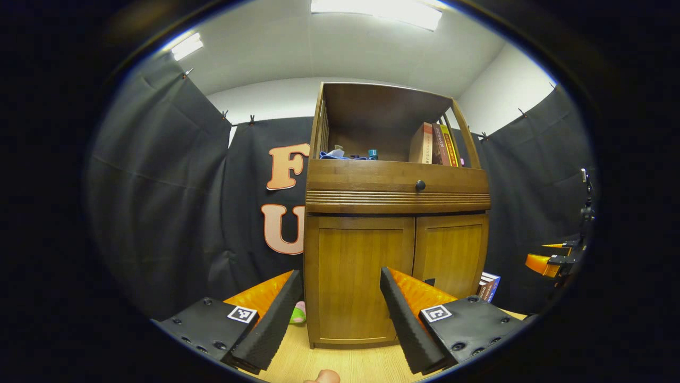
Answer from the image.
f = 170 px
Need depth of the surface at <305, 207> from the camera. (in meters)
That's 0.408 meters.
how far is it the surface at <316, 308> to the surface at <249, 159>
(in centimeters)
approx 102.0 centimeters
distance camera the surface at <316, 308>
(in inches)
Roughly 14.5 inches.
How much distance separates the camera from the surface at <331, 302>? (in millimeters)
Approximately 372 millimeters.
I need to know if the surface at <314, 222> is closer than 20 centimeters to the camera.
No
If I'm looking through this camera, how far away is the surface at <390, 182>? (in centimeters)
41.1 centimeters, roughly.
